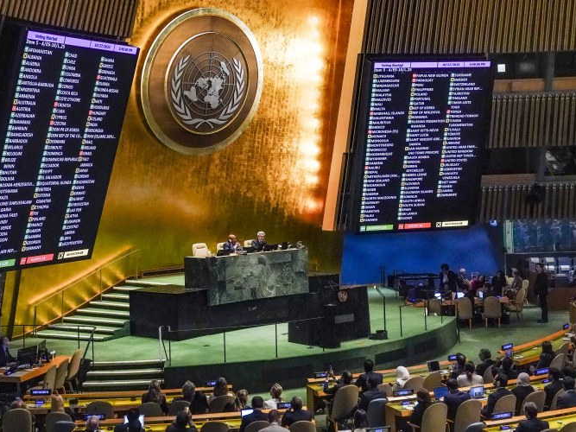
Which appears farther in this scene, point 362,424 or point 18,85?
point 18,85

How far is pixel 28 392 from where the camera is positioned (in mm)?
14883

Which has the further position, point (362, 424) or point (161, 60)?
point (161, 60)

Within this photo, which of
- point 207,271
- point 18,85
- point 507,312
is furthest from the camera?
point 507,312

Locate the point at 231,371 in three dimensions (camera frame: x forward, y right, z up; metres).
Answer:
(17.20, -0.95, -2.60)

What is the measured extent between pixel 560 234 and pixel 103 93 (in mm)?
14366

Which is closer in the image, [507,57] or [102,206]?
[102,206]

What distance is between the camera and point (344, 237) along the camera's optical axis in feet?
83.7

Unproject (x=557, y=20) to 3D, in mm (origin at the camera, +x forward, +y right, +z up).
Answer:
(22209, 5816, 4222)

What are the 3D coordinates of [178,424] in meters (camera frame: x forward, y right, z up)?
(11.05, -1.18, -2.24)

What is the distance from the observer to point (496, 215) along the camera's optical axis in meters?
23.8

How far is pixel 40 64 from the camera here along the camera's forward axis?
15.5m

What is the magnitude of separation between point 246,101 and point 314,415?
8.88 metres

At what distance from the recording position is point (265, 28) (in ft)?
72.6

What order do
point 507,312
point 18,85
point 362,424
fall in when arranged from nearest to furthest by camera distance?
point 362,424
point 18,85
point 507,312

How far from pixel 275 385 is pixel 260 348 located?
5.19 m

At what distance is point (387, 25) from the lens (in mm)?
21404

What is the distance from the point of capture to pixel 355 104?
20.6 m

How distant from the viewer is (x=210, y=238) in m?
22.7

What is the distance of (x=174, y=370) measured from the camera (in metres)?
17.0

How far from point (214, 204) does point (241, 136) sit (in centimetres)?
159

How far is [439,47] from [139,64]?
629 cm

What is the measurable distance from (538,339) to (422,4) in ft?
23.9
